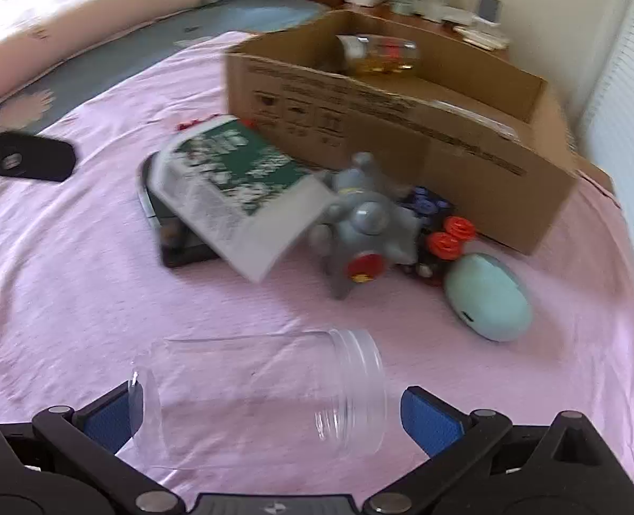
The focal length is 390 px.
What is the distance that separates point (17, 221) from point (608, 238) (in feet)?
1.624

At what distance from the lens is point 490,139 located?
0.704 feet

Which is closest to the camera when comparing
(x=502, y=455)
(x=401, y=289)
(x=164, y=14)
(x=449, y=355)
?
(x=502, y=455)

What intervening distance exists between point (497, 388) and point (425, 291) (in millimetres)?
70

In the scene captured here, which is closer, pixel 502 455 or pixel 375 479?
pixel 502 455

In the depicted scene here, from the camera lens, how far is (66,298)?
0.620 ft

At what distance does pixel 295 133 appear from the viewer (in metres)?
0.271

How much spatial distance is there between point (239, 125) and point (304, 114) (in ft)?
0.199

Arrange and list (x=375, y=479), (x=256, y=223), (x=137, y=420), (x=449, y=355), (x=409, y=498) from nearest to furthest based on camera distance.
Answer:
1. (x=409, y=498)
2. (x=137, y=420)
3. (x=375, y=479)
4. (x=256, y=223)
5. (x=449, y=355)

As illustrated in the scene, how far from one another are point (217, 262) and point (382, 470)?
0.141 meters

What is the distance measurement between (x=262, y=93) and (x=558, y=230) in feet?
0.852

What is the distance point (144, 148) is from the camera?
28.6 cm

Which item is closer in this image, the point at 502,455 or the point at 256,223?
the point at 502,455

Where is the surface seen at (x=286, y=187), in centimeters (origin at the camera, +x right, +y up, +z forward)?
(-1.5, 3.6, 19.9)

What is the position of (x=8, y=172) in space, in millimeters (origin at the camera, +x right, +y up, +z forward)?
(-105, 33, 105)

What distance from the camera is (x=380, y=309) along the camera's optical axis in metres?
0.214

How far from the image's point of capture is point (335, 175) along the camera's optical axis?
0.236m

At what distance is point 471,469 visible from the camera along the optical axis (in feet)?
0.210

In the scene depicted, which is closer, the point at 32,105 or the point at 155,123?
the point at 155,123

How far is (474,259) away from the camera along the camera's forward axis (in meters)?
0.221

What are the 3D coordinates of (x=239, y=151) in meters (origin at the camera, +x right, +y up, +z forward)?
(-0.039, 0.055, 0.199)

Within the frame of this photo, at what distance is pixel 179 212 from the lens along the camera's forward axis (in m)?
0.198

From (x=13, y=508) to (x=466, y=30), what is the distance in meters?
1.169
